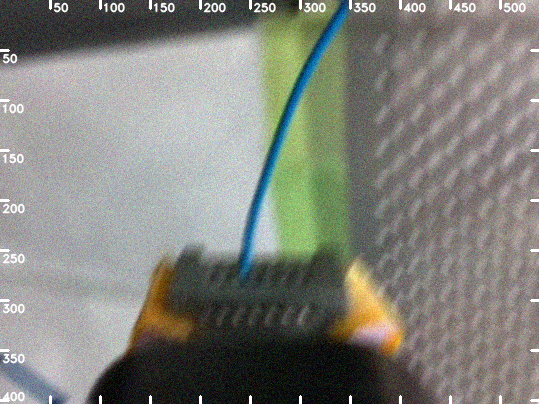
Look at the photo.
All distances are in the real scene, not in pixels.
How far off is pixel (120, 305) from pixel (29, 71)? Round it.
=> Estimated: 20 cm.
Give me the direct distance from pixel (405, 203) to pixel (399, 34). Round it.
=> Roughly 10 cm.
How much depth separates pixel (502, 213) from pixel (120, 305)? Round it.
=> It's 12 cm deeper.
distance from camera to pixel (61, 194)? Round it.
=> I'd estimate 40 cm.
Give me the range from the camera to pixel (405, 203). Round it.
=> 32 cm, roughly.
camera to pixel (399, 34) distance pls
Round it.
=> It's roughly 29 cm from the lens.
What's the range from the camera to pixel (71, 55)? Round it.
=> 35 cm from the camera.
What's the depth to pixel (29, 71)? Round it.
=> About 36 cm from the camera.
